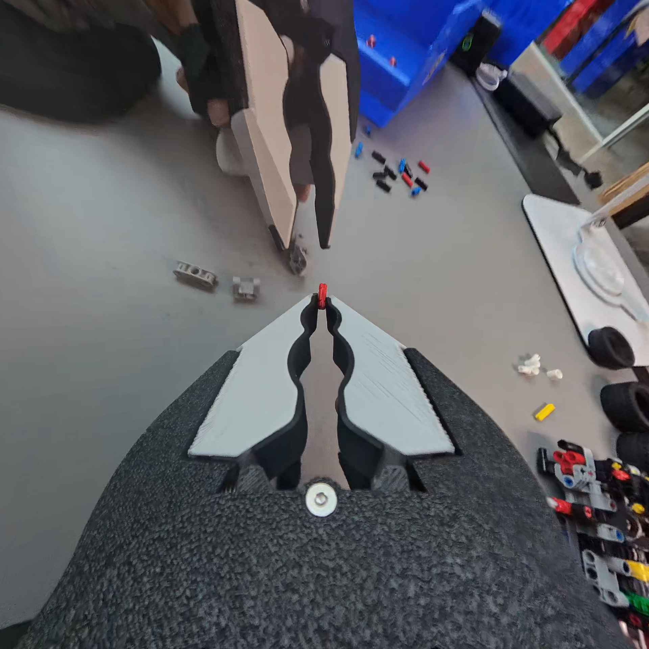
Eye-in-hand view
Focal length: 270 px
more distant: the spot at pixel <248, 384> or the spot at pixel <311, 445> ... spot at pixel <311, 445>
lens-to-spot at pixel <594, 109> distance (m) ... 3.251
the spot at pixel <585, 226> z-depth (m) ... 0.356
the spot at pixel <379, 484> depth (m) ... 0.058
